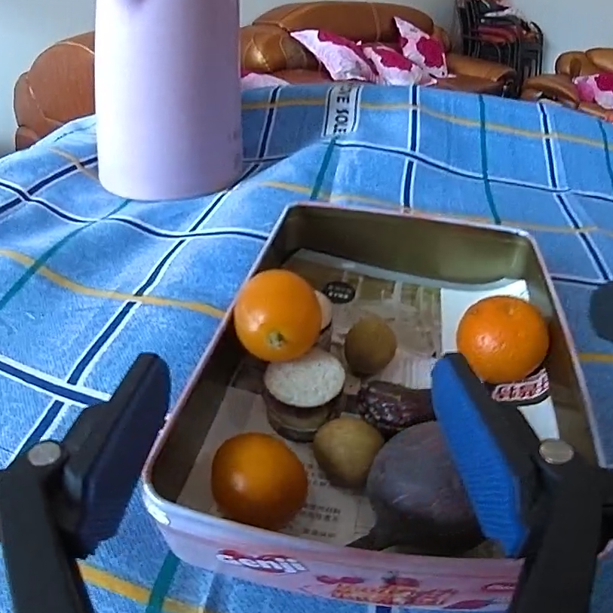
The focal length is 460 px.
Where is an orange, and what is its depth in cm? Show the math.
Pixel: (277, 314)
Edges: (278, 268), (278, 363)
Size in pixels = 363 − 268 = 95 px
Physical size ≈ 3.8 cm
Depth = focal length × physical size / size in pixels = 460 × 3.8 / 95 = 18.4 cm
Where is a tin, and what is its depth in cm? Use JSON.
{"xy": [391, 219], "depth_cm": 26.6}
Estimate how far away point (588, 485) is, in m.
0.060
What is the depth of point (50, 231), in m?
0.308
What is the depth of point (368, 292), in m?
0.271
